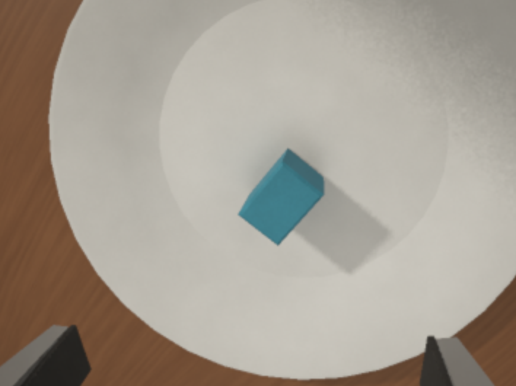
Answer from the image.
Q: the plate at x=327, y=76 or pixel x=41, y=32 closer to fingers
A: the plate
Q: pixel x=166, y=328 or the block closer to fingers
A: the block
